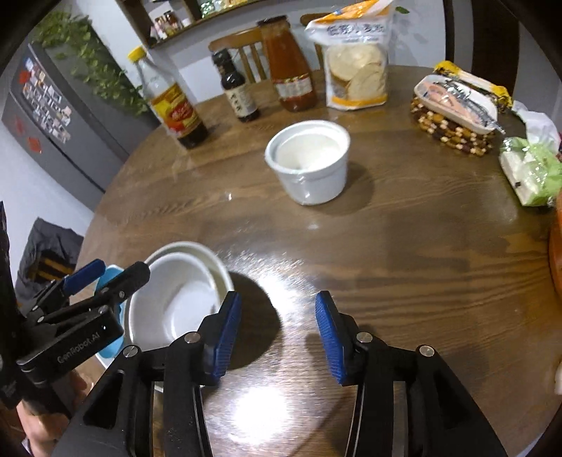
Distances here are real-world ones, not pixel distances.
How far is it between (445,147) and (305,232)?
24.9cm

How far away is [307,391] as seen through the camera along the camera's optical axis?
0.156m

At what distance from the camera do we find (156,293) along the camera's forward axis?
20.3cm

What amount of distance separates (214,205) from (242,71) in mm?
1126

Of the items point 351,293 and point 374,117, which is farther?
point 374,117

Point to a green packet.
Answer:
(530, 169)

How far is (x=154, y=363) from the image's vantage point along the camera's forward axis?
64 mm

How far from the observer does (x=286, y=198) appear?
25.6cm

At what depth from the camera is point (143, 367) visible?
0.200ft

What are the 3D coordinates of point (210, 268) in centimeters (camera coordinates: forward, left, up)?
(17.5, 5.8, -2.3)

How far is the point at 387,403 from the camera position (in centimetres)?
4.5

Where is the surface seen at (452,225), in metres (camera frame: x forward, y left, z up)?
(0.180, -0.189, 0.017)

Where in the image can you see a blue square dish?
[109,275]

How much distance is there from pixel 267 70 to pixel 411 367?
129.3 centimetres

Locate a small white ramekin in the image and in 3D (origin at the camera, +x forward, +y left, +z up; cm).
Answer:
[309,160], at (24.9, -3.7, 9.7)

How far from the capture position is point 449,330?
139 millimetres

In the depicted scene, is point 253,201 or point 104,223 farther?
point 104,223

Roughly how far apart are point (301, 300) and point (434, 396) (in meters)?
0.156

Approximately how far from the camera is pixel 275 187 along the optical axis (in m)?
0.269

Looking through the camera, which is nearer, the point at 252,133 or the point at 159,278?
the point at 159,278
